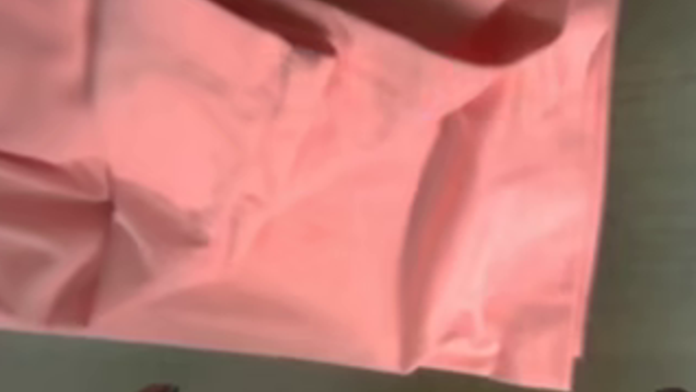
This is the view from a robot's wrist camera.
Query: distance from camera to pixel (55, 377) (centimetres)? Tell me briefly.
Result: The range from the camera to pixel (55, 377) is 35.0 centimetres.
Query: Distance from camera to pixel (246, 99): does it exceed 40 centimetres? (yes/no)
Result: no
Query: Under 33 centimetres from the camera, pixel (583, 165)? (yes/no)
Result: yes
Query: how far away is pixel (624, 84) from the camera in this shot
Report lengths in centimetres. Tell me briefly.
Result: Along the camera's viewing axis, pixel (624, 84) is 18.4 centimetres out.
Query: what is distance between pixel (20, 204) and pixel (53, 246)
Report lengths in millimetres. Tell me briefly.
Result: Measured in 3D, the distance from pixel (20, 204) to pixel (53, 246) is 16 millimetres.
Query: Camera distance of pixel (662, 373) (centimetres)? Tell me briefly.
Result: Relative to the camera, pixel (662, 373) sits at a depth of 25.5 centimetres.
